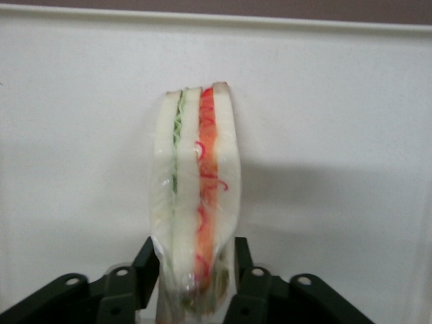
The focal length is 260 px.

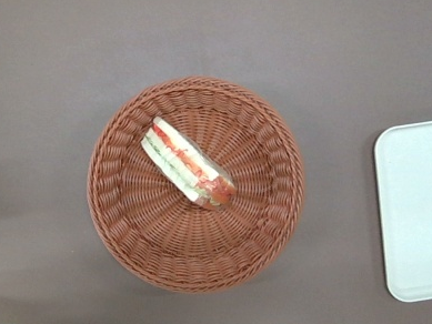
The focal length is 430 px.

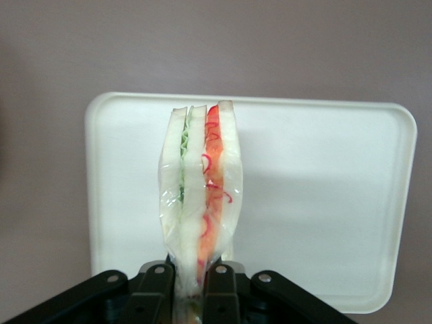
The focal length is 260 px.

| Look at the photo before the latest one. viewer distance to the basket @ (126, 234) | 604 mm |
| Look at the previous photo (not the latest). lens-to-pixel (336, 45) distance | 642 mm |
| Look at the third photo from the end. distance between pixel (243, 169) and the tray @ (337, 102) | 86 mm |
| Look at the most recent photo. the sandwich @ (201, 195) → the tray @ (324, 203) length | 225 mm |
